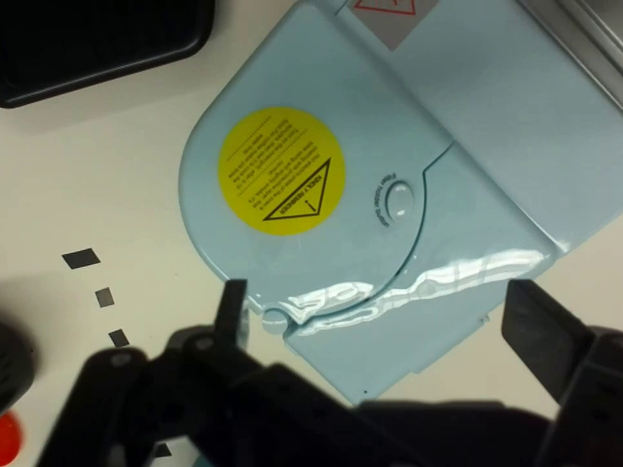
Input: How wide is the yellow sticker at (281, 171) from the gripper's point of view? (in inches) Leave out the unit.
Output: 2.5
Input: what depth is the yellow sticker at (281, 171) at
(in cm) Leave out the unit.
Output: 23.8
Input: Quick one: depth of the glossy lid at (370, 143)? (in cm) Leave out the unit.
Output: 22.7
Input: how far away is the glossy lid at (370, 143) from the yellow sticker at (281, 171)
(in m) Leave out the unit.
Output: 0.045
